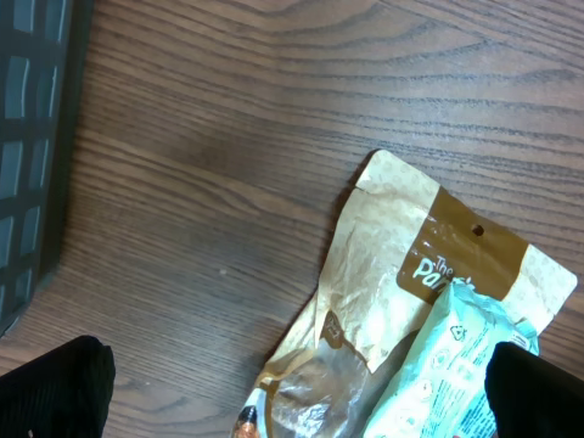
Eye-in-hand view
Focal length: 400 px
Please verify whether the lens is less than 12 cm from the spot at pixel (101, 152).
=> No
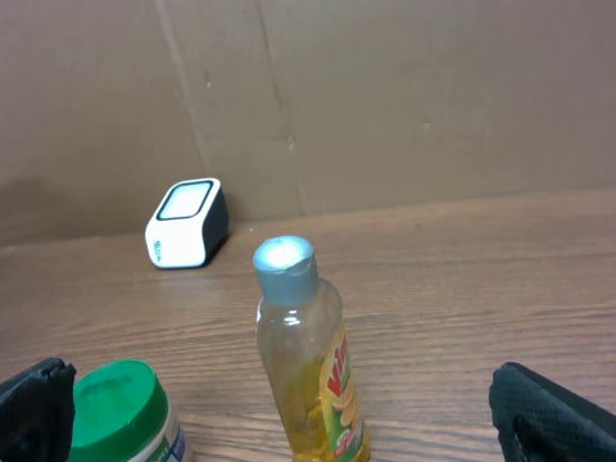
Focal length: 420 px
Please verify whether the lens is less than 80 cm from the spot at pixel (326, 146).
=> Yes
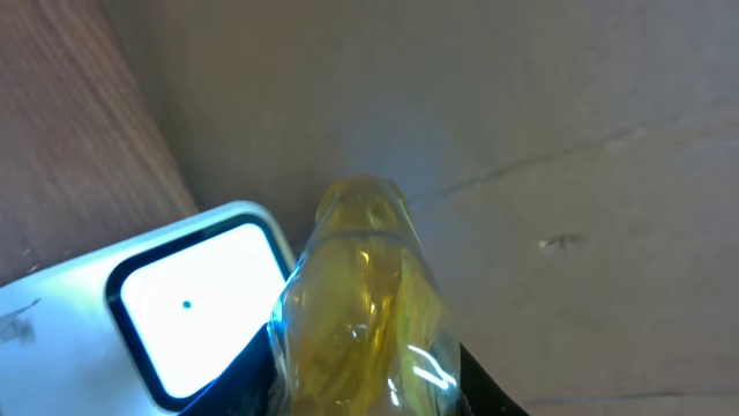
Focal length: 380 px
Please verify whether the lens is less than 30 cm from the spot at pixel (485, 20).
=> Yes
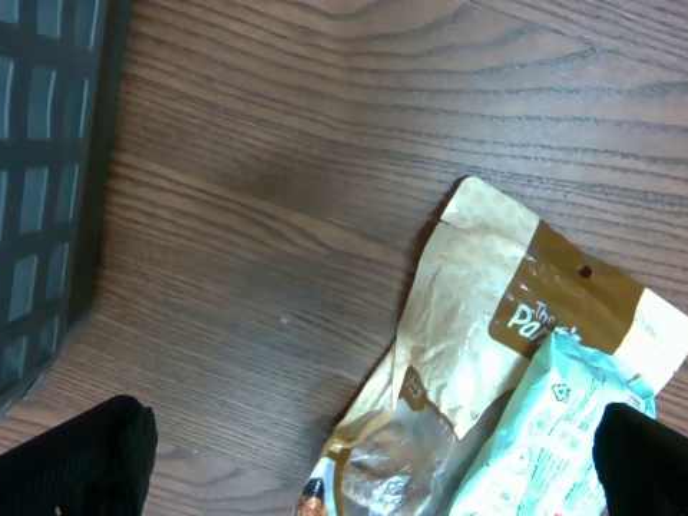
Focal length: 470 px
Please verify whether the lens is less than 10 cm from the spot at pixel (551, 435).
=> No
